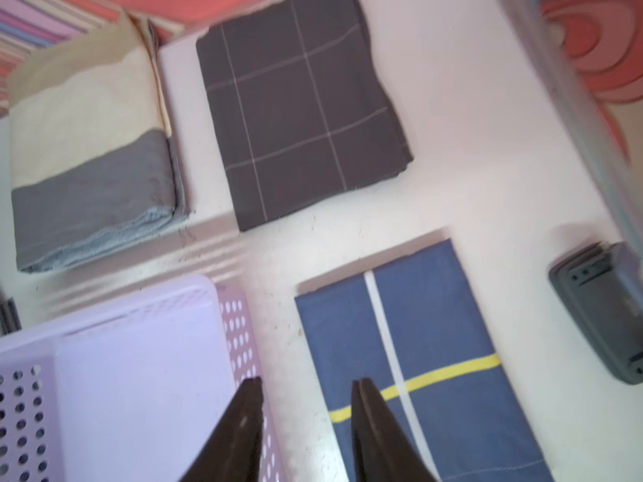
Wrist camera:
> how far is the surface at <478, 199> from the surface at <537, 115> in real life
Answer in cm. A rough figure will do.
Around 11 cm.
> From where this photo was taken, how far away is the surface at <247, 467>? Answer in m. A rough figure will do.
Around 0.07 m.
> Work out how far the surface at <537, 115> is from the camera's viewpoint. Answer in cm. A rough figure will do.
Around 29 cm.
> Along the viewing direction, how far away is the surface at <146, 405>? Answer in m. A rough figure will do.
Around 0.28 m.
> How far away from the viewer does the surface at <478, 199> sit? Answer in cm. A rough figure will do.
Around 28 cm.
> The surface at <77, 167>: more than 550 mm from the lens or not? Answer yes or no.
No.
